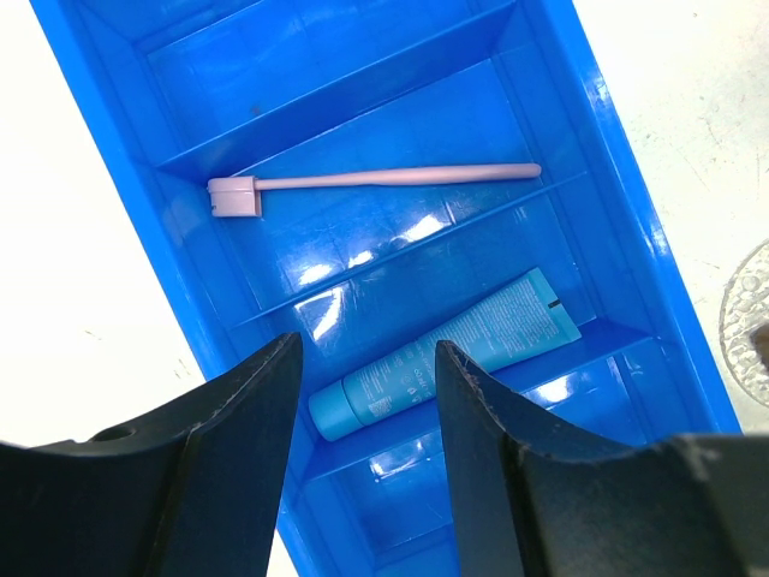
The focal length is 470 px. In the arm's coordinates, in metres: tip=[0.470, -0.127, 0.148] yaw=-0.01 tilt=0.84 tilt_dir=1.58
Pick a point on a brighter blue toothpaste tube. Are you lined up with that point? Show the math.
Brighter blue toothpaste tube: at (522, 321)
Where the gripper would land, going straight down: (381, 314)
Offset right in the image ≈ 0.077 m
Offset up in the image ≈ -0.002 m
Image right, in the arm's axes = (cos(yaw), sin(yaw)) = (cos(-0.01), sin(-0.01)) = (1.000, -0.010)
Image up, in the arm's axes = (-sin(yaw), cos(yaw)) = (0.010, 1.000)
Move = offset right × image right + offset up × image up = 0.077 × (1.000, -0.010) + (-0.002) × (0.010, 1.000) = (0.077, -0.003) m
Target = tip + move = (0.470, -0.127) + (0.077, -0.003) = (0.547, -0.130) m
Length of the move = √(0.077² + (-0.003)²) = 0.077 m
Lined up (within 0.02 m)? 0.077 ≥ 0.02, so no
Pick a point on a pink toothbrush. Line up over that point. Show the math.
Pink toothbrush: at (236, 195)
Where the gripper would land, going straight down: (381, 314)
Offset right in the image ≈ -0.079 m
Offset up in the image ≈ 0.065 m
Image right, in the arm's axes = (cos(yaw), sin(yaw)) = (cos(-0.01), sin(-0.01)) = (1.000, -0.010)
Image up, in the arm's axes = (-sin(yaw), cos(yaw)) = (0.010, 1.000)
Move = offset right × image right + offset up × image up = -0.079 × (1.000, -0.010) + 0.065 × (0.010, 1.000) = (-0.078, 0.066) m
Target = tip + move = (0.470, -0.127) + (-0.078, 0.066) = (0.392, -0.061) m
Length of the move = √((-0.078)² + 0.066²) = 0.102 m
Lined up before moving (within 0.02 m)? 0.102 ≥ 0.02, so no
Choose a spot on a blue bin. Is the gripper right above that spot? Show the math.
Blue bin: at (196, 90)
Where the gripper would land, going straight down: (381, 314)
Offset right in the image ≈ -0.106 m
Offset up in the image ≈ 0.127 m
Image right, in the arm's axes = (cos(yaw), sin(yaw)) = (cos(-0.01), sin(-0.01)) = (1.000, -0.010)
Image up, in the arm's axes = (-sin(yaw), cos(yaw)) = (0.010, 1.000)
Move = offset right × image right + offset up × image up = -0.106 × (1.000, -0.010) + 0.127 × (0.010, 1.000) = (-0.105, 0.128) m
Target = tip + move = (0.470, -0.127) + (-0.105, 0.128) = (0.365, 0.001) m
Length of the move = √((-0.105)² + 0.128²) = 0.166 m
Lined up (within 0.02 m)? 0.166 ≥ 0.02, so no
